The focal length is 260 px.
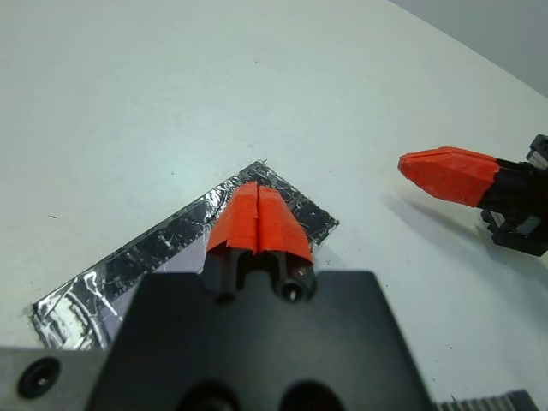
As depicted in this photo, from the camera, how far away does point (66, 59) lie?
19.3 cm

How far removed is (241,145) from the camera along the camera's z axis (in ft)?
0.613

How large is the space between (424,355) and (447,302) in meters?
0.041

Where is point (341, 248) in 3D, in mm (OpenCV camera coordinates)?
(50, 20, 156)

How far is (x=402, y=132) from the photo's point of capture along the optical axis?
0.251 m

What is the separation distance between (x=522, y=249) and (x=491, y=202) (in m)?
0.044

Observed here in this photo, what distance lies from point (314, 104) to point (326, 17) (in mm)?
257

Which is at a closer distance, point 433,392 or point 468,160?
point 433,392

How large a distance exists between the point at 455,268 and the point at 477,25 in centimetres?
51.6

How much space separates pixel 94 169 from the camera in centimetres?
14.6

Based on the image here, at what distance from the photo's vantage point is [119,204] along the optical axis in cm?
13.8

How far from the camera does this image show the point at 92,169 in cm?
14.6

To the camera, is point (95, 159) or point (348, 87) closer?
point (95, 159)

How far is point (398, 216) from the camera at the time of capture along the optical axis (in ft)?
0.606

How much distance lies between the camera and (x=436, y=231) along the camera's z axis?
7.27 inches

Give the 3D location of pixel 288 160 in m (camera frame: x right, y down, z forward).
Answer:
(0.022, -0.041, 0.190)

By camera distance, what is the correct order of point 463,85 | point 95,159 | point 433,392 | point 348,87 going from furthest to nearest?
point 463,85
point 348,87
point 95,159
point 433,392

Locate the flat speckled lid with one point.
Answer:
(170, 249)
